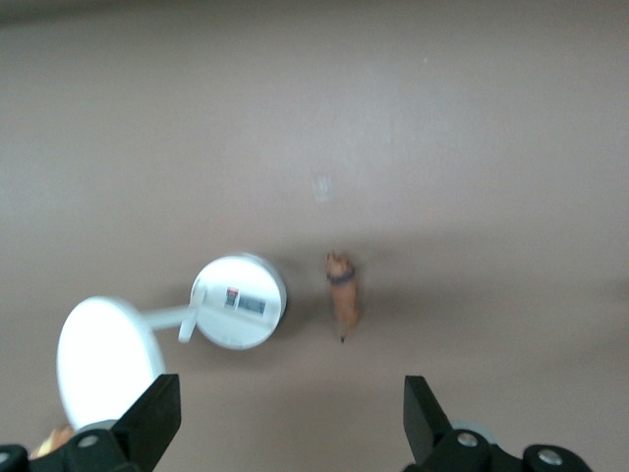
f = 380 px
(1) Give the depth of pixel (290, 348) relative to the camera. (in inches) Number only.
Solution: 20.3
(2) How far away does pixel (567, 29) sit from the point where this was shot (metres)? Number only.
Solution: 0.432
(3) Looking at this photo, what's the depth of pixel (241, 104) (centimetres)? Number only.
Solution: 47.7
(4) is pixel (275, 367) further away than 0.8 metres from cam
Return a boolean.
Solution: false
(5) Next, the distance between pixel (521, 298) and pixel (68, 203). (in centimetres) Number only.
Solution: 61.2
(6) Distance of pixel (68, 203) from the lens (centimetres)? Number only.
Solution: 51.6
